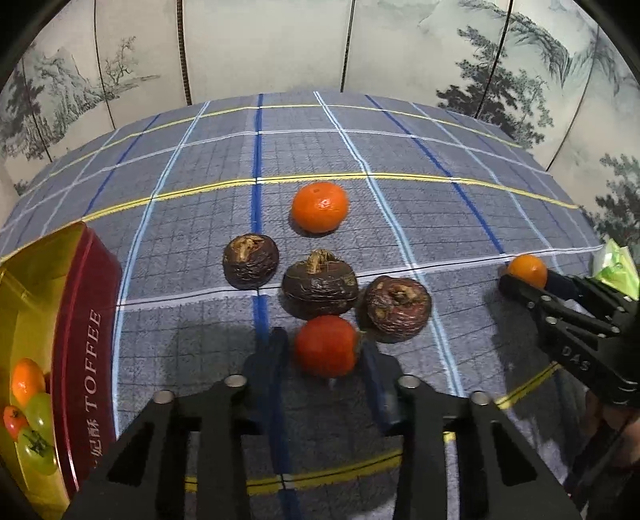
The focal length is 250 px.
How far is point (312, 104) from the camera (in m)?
0.338
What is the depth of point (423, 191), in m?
0.216
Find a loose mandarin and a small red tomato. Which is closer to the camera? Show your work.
Loose mandarin: pixel (320, 206), depth ≈ 15.2 cm
Small red tomato: pixel (326, 348), depth ≈ 10.3 cm
Depths: 10.3 < 15.2
Closer to the camera: small red tomato
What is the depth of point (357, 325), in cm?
13.4
